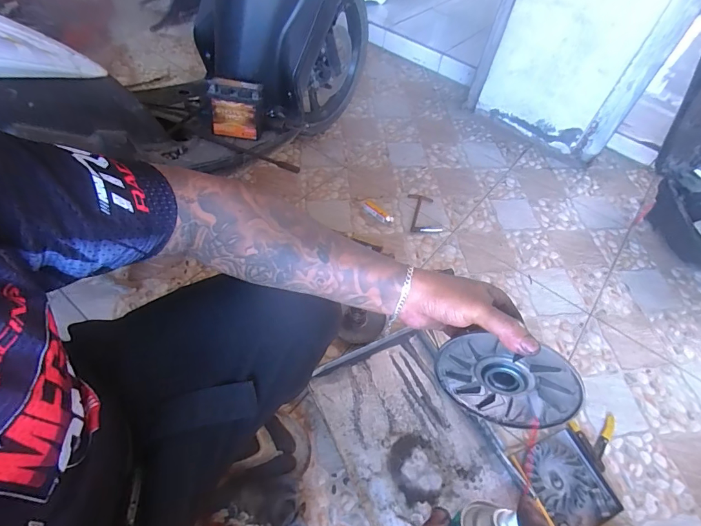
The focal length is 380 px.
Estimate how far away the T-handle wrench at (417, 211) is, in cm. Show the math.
Edges: (424, 195), (424, 233)
True size across the view ≈ 11.2 cm
Size in the image = 233 − 195 = 38 px
Depth = focal length × true size ÷ size in the image = 380 × 11.2 ÷ 38 = 112.0 cm
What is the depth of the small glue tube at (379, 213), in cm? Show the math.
Edges: (363, 201), (391, 223)
True size across the view ≈ 10.2 cm
Size in the image = √((391 − 363)² + (223 − 201)²) = 36 px
Depth = focal length × true size ÷ size in the image = 380 × 10.2 ÷ 36 = 107.7 cm
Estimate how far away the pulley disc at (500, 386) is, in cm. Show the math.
Edges: (434, 366), (584, 399)
True size across the view ≈ 15.4 cm
Size in the image = √((584 − 434)² + (399 − 366)²) = 154 px
Depth = focal length × true size ÷ size in the image = 380 × 15.4 ÷ 154 = 38.0 cm
